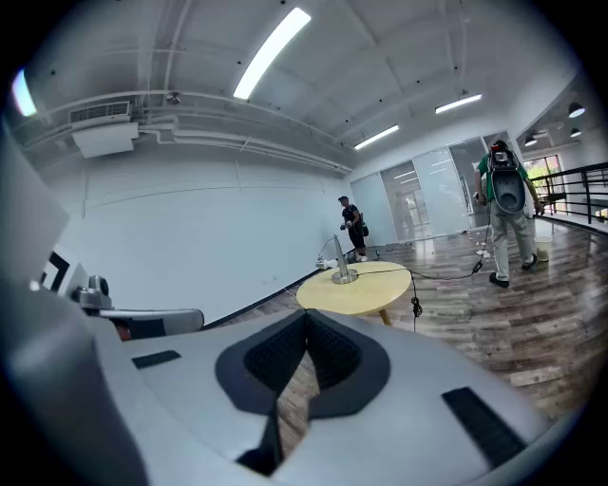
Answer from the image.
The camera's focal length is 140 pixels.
table pixel	(366, 289)
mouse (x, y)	No mouse visible
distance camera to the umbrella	Can't see any umbrella
the lamp @ (341, 263) depth value	0.78 metres
